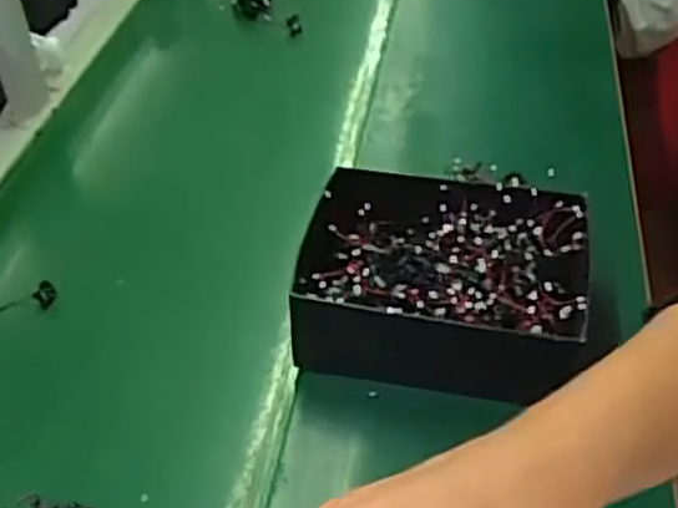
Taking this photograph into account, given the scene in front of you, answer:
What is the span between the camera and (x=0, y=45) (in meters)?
1.059

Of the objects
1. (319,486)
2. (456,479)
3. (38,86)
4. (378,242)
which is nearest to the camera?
(456,479)

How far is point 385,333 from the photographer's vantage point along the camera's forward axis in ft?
2.180

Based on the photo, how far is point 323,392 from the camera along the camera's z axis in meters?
0.735

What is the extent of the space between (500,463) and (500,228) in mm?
519

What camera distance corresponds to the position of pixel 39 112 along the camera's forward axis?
1.139m

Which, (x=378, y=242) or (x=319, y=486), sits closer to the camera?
(x=319, y=486)

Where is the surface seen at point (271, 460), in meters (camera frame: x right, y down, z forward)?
(-0.053, 0.162, 0.663)

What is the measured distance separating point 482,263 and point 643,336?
0.380 m

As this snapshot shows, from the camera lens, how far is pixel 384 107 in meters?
1.063

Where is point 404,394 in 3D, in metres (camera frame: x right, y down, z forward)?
(0.055, 0.117, 0.705)

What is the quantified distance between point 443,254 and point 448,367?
0.105 m

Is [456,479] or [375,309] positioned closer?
[456,479]

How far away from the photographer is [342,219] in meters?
0.804

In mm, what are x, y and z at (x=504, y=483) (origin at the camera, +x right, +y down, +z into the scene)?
(52, 73, 266)

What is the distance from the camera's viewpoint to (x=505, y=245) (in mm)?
721

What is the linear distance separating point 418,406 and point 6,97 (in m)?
0.711

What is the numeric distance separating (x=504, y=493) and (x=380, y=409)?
43.9 cm

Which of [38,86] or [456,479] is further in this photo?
[38,86]

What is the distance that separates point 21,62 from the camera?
1.085 metres

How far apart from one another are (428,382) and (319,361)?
0.302 feet

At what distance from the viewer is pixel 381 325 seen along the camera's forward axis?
26.07 inches

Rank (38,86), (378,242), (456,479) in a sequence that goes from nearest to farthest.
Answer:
(456,479) → (378,242) → (38,86)
